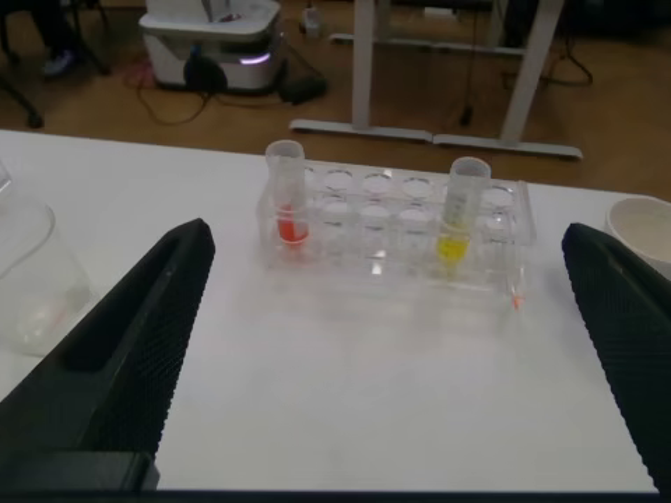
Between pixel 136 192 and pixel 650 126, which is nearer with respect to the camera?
pixel 136 192

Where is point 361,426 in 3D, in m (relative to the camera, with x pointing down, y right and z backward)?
(0.132, 0.020, -0.338)

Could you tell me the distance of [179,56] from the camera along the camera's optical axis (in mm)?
2050

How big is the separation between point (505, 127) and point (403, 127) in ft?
1.40

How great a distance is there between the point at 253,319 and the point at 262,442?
4.35 inches

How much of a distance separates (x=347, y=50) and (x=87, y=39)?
4.728 feet

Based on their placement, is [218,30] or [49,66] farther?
[49,66]

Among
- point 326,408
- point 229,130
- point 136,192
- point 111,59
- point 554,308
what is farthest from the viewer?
point 111,59

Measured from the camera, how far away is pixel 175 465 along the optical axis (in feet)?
1.05

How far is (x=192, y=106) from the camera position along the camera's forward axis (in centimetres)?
205.8

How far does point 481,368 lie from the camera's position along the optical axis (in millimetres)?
368

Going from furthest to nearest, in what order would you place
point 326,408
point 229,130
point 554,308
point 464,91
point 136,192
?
1. point 464,91
2. point 229,130
3. point 136,192
4. point 554,308
5. point 326,408

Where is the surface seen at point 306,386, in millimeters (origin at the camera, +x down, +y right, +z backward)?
(107, -22, -361)

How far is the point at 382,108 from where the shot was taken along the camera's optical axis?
81.06 inches

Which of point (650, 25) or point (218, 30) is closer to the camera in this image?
point (218, 30)

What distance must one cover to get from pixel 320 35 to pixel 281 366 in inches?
102.74

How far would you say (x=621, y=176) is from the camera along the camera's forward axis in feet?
5.59

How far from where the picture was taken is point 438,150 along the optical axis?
1.82 metres

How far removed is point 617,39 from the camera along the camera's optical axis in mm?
2587

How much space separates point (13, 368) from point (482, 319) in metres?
0.40

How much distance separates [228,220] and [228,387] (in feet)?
0.65

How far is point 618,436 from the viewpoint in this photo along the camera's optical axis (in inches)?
12.89

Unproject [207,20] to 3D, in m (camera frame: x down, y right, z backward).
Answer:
(-0.995, -0.548, -1.976)
